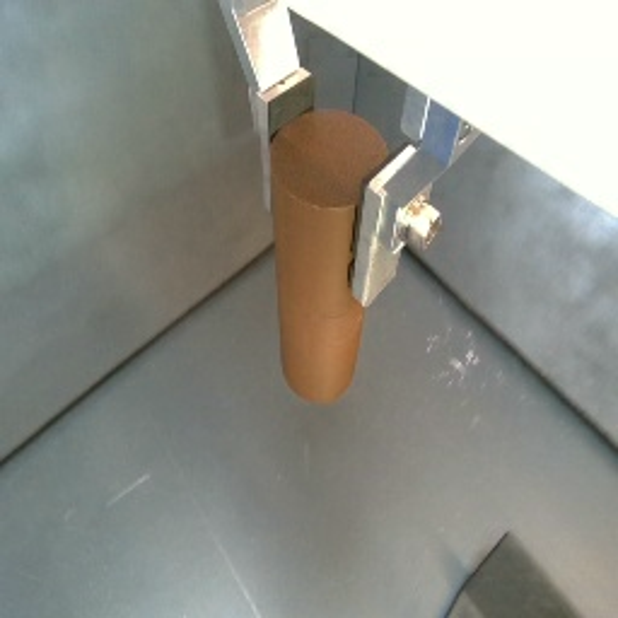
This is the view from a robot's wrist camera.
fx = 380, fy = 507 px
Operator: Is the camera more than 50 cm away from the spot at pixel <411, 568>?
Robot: no
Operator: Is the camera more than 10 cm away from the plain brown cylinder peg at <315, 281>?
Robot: yes
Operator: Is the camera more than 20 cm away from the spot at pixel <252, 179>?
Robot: yes
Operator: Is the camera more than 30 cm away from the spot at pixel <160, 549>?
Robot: no
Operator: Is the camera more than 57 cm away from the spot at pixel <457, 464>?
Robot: no
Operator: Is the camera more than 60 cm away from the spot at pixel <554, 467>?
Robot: no
